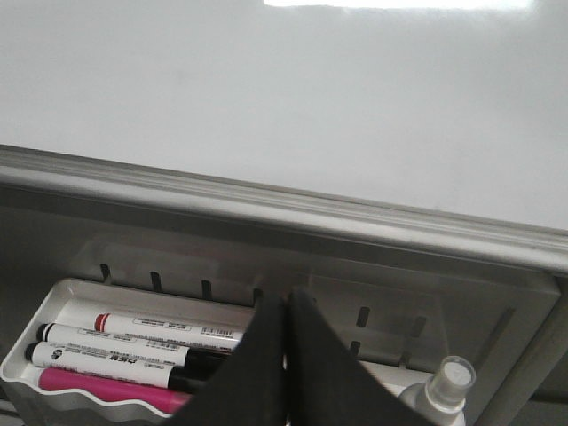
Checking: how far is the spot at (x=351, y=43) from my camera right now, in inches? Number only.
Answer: 9.1
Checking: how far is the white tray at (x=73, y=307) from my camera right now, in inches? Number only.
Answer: 13.4
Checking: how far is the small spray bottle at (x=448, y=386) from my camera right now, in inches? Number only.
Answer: 10.1
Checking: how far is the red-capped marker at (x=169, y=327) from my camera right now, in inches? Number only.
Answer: 13.1
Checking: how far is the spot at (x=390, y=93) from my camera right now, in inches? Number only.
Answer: 9.1
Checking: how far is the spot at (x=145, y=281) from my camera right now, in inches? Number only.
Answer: 13.5
